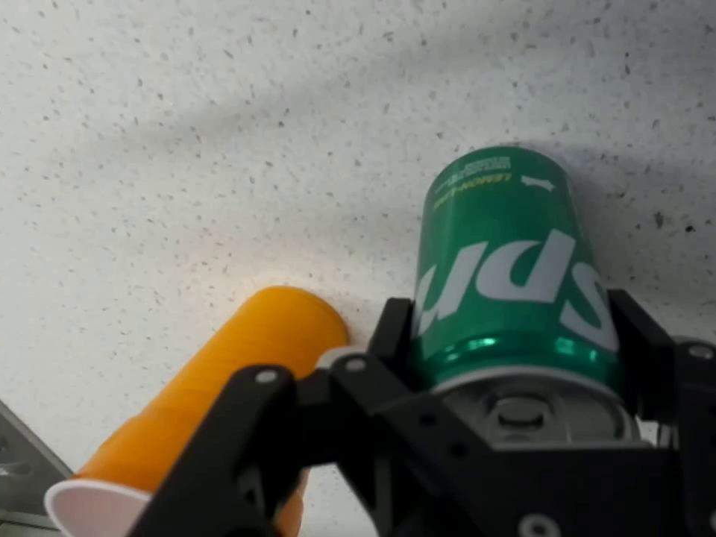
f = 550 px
The real-world distance between pixel column 198, row 432 and pixel column 210, row 39 is approximately 14.1 cm.
The real-world distance between the small green can at column 510, row 239 and pixel column 453, row 54 is approximately 6.4 cm.
In this image, the depth of the small green can at column 510, row 239 is roughly 14.7 cm.
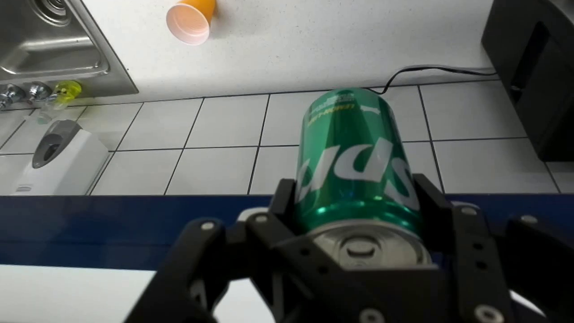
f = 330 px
The real-world distance between the green Sprite can at column 354, row 153 and pixel column 489, row 227 is approximately 5.7 cm.
The real-world distance between pixel column 482, row 39 and pixel column 202, row 133 is approximately 72.0 cm.
In this image, the depth of the green Sprite can at column 354, row 153 is roughly 14.1 cm.
